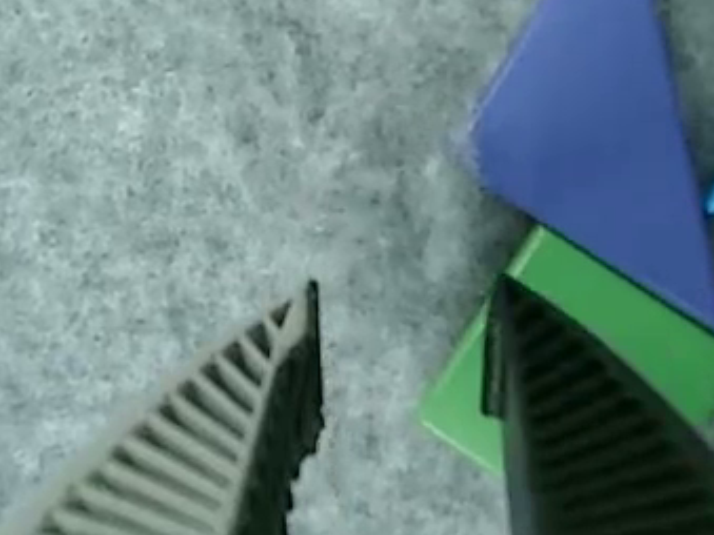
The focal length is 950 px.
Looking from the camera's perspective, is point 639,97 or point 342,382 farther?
point 342,382

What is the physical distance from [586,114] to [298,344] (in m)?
0.052

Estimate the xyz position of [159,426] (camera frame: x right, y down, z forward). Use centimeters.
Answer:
(-2.0, 1.6, 10.3)

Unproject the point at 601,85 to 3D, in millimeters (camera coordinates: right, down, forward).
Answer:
(34, -26, 131)

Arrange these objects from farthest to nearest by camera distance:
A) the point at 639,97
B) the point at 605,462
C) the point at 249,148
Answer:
the point at 249,148 → the point at 639,97 → the point at 605,462

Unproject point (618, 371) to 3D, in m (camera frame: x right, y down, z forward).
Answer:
(0.030, 0.012, 0.108)

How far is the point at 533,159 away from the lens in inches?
5.26

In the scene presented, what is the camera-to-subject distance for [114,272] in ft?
0.515

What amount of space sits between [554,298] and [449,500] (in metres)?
0.039

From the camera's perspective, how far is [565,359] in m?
0.113

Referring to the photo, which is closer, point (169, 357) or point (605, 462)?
point (605, 462)

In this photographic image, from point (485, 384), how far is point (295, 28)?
6.2 cm

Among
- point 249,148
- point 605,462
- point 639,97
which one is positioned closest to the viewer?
point 605,462

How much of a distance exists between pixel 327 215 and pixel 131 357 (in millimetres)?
40

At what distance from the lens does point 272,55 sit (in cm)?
14.8

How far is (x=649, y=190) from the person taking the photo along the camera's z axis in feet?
0.431

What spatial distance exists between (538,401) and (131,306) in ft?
0.250

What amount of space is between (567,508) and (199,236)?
3.23 inches

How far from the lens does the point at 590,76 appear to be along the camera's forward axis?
131 mm

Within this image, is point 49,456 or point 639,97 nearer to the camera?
point 639,97

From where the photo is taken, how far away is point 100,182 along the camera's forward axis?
0.510ft

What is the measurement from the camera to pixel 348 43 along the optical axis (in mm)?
145

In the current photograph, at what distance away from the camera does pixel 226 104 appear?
0.150 meters
